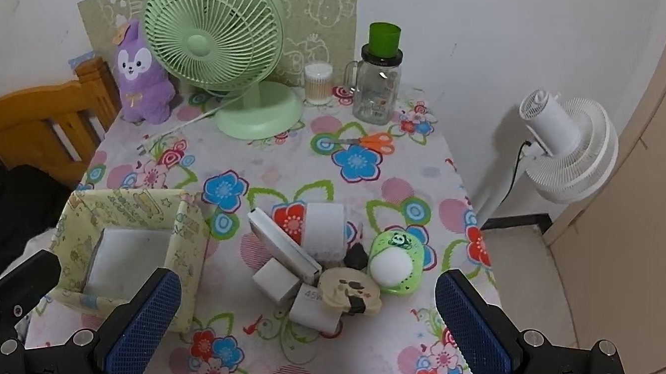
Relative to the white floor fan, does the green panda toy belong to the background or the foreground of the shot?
The foreground.
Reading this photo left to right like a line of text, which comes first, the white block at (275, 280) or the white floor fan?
The white block.
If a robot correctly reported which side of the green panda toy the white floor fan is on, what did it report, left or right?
Right.
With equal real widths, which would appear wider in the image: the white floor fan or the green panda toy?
The green panda toy.
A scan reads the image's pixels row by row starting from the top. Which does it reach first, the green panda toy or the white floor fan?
The white floor fan.
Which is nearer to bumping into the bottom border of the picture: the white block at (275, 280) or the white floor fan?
The white block.
